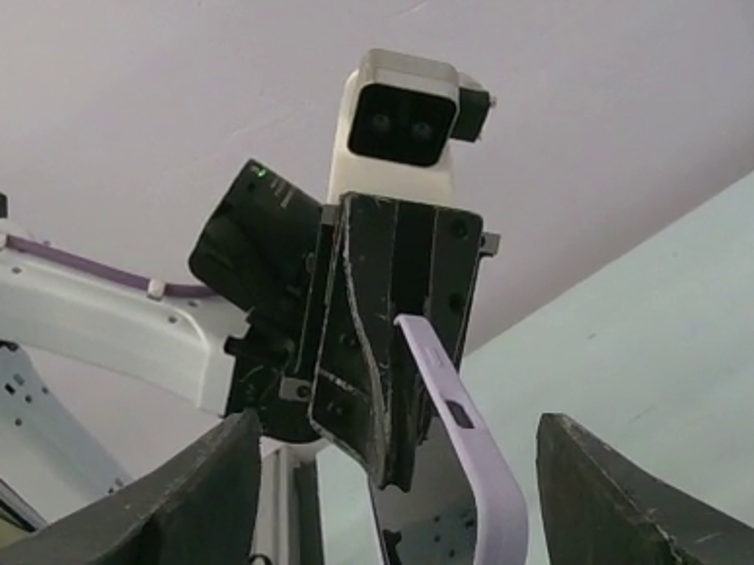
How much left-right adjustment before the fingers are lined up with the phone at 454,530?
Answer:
right: 14mm
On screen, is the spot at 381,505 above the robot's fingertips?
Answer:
no
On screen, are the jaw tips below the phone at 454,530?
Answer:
no
